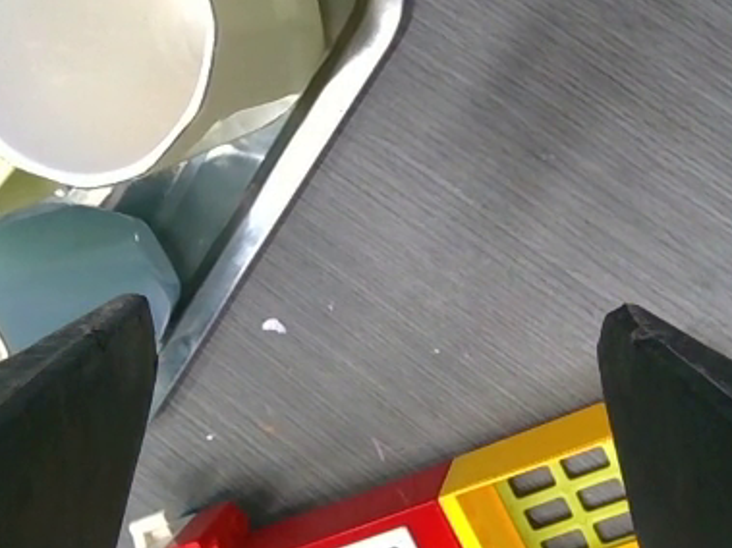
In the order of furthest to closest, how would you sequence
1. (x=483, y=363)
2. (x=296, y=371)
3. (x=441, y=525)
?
1. (x=296, y=371)
2. (x=483, y=363)
3. (x=441, y=525)

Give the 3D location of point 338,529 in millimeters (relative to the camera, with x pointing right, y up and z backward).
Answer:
(-9, -93, -313)

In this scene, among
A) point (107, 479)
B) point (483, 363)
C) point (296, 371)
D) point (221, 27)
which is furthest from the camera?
point (296, 371)

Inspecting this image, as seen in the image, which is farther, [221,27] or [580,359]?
[580,359]

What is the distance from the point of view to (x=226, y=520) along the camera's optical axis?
346 millimetres

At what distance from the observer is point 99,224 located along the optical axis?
31.1 cm

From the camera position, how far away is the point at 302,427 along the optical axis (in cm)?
35.2

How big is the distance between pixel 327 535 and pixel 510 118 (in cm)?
16.5

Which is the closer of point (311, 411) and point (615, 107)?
point (615, 107)

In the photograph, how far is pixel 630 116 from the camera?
10.84 inches

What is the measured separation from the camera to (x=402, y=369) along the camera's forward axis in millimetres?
330

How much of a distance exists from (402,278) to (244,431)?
102 mm

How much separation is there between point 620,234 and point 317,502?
0.561 ft

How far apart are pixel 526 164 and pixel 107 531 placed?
204 millimetres

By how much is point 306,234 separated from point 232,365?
0.07 m

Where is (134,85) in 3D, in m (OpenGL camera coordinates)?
(-0.065, 0.053, -0.234)

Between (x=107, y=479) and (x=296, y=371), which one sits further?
(x=296, y=371)

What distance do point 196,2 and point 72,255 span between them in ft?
0.38

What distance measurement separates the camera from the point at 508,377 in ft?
1.04

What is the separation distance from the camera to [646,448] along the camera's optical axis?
0.12 m

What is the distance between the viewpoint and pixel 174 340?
13.84 inches

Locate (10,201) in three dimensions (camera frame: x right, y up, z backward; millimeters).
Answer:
(-107, 22, -254)

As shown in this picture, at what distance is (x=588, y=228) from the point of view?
291 mm
